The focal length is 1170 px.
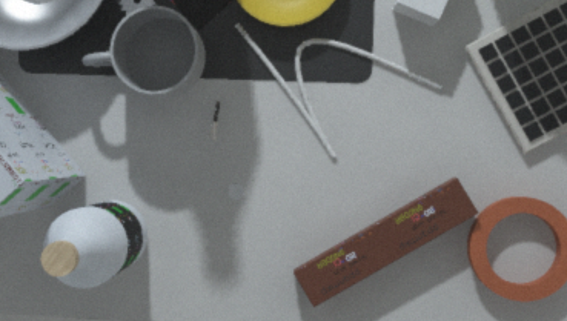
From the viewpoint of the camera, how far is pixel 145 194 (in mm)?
1289

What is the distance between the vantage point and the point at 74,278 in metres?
1.08

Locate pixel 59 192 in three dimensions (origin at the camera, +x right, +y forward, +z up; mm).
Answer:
(-240, 1244, -35)

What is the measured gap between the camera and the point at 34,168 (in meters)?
1.07

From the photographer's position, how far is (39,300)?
1.29m

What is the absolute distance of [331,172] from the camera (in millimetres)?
1286

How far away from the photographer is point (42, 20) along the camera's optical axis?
4.185ft

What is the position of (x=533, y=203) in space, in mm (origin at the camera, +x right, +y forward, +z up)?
(259, 1259, -44)

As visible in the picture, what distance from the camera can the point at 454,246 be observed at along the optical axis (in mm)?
1285

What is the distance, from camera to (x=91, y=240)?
106.0cm
